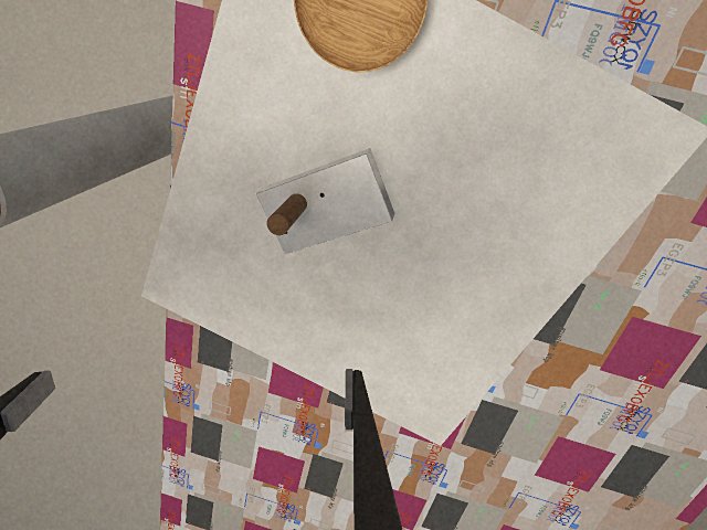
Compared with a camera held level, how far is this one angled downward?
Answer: roughly 62°
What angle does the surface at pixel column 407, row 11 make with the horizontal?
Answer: roughly 31°
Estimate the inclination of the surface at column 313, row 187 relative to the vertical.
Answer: roughly 90°
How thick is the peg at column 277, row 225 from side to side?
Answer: roughly 1.7 cm
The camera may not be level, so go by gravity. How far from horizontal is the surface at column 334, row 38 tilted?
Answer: roughly 32°
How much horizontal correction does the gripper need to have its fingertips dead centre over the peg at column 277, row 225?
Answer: roughly 6.0 cm
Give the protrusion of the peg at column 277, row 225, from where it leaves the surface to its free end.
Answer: roughly 5.2 cm
